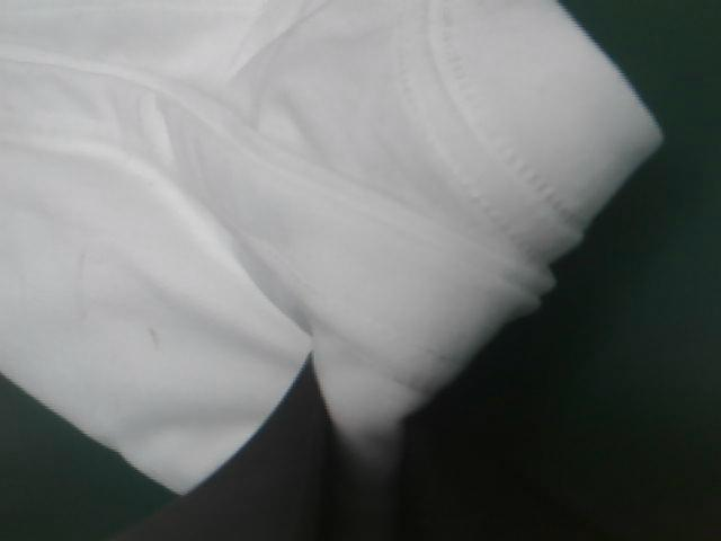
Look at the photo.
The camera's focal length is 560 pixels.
Query: Distance between the spot at pixel (632, 433) and the spot at pixel (178, 513) please
[centimeters] Number only.
Result: 7.8
Query: So which is further, the spot at pixel (178, 513) or the spot at pixel (617, 21)?
Result: spot at pixel (617, 21)
Query: Can you measure the spot at pixel (594, 231) to the spot at pixel (617, 21), in centimeters? Number only.
Result: 4.1
Query: How much distance separates the camera from the spot at pixel (594, 231), in centimeters? Number only.
Result: 10.7
Query: Looking at this photo, what's the depth of the spot at pixel (667, 515), in centimeters? Number only.
Result: 9.5
